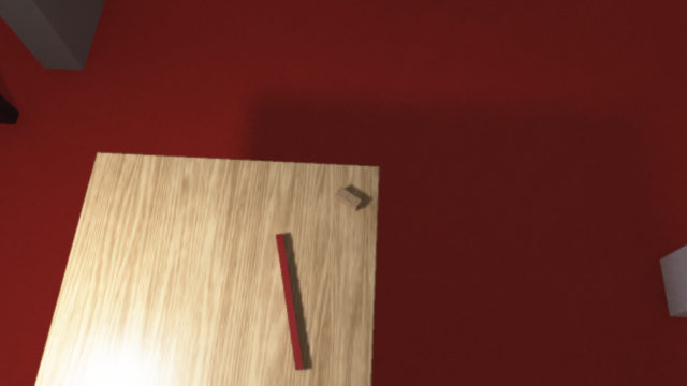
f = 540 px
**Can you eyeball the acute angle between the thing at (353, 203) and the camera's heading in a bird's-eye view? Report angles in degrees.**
54

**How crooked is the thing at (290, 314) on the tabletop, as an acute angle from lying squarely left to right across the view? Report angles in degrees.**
79

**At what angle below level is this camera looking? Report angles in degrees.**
67

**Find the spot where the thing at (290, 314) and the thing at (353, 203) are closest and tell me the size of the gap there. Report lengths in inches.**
5.0

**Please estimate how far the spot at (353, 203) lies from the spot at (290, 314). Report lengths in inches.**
9.7

